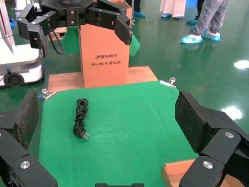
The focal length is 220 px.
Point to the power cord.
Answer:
[80, 117]

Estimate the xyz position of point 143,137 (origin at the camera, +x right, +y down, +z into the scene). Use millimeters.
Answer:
(63, 151, 763)

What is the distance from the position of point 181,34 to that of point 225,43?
1.473 feet

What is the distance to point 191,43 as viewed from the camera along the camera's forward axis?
2.248 metres

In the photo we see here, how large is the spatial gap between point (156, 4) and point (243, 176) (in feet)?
12.069

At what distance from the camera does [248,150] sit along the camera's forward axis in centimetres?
10.6

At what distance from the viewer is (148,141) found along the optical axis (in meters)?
0.748

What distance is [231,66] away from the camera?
1883 mm

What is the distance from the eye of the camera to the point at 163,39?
2.324 meters

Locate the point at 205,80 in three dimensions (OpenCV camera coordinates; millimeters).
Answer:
(591, -97, 1699)

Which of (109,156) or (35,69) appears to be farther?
(35,69)

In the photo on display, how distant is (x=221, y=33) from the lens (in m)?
2.478

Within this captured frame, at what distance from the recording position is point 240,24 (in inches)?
107.23

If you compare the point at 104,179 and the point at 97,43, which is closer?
the point at 104,179

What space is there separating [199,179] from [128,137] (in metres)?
0.689

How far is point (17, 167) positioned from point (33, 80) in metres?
1.525

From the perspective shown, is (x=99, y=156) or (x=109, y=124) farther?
(x=109, y=124)

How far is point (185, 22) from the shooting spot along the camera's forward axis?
2773 mm
